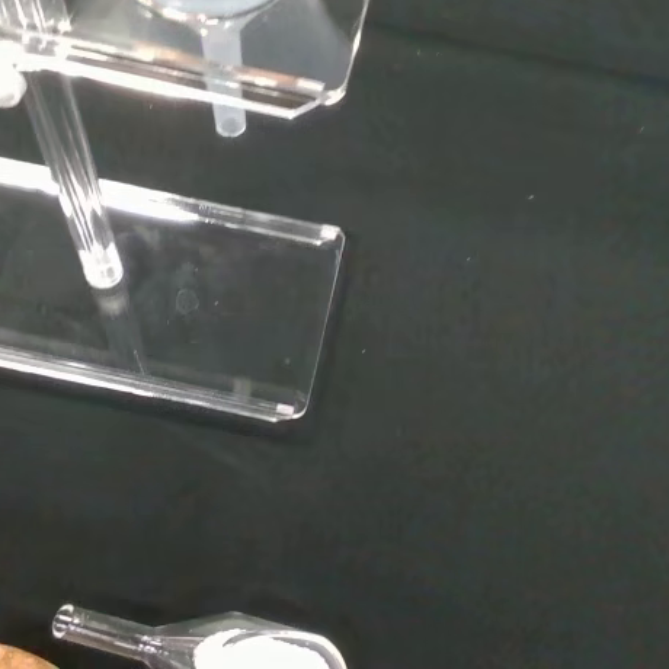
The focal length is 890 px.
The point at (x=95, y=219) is 5.2 cm above the work surface.
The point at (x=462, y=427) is 0.0 cm above the work surface.
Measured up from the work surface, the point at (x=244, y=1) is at 19.3 cm.
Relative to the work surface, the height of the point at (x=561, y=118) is 0.0 cm.
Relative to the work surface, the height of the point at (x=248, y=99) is 18.0 cm.
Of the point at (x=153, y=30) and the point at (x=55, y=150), the point at (x=153, y=30) is higher.
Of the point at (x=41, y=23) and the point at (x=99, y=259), the point at (x=41, y=23) is higher.
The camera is 34.6 cm above the work surface.
